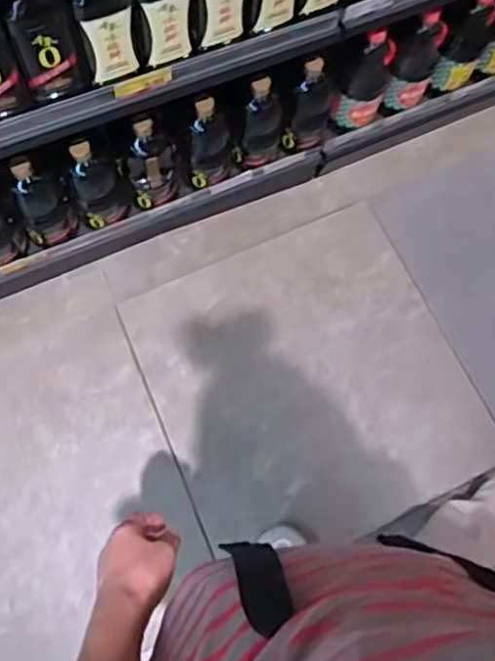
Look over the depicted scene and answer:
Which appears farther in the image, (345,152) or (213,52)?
(345,152)

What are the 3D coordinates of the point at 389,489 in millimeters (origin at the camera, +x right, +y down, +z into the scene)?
(256, 277, 1312)

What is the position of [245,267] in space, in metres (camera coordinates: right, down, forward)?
(-0.005, -0.131, 1.408)

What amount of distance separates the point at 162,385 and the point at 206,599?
0.85m

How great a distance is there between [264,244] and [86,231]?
373mm

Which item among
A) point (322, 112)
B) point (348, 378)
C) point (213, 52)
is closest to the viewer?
point (213, 52)

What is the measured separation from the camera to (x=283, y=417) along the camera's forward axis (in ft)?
4.43

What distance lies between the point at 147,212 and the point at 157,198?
1.55 inches

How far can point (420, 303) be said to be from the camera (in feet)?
4.62

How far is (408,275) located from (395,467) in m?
0.38

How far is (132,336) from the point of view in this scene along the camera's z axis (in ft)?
4.46

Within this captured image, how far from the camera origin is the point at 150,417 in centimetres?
133.1

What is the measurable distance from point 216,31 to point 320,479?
32.03 inches

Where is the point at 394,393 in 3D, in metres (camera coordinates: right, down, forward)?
(0.283, 0.114, 1.369)

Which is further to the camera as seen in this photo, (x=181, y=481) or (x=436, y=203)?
(x=436, y=203)

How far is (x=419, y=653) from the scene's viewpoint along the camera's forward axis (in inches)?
11.20

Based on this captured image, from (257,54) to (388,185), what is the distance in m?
0.51

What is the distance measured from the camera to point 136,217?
1290mm

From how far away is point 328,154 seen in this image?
134.5cm

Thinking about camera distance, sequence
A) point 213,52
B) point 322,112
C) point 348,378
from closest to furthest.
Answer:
point 213,52, point 322,112, point 348,378

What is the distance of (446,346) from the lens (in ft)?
4.54

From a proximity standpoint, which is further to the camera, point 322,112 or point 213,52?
point 322,112

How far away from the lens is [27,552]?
4.154 feet
